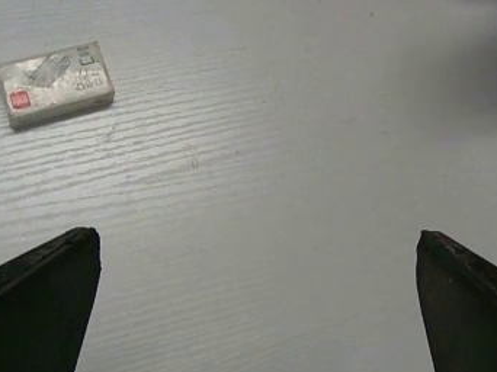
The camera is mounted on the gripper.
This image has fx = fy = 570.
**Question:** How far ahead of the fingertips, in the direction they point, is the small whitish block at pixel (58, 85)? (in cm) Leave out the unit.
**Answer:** 13.8

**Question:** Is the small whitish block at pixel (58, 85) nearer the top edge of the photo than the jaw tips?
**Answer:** yes

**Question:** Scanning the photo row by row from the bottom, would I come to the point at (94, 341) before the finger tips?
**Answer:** yes

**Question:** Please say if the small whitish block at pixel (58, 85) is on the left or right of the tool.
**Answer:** left

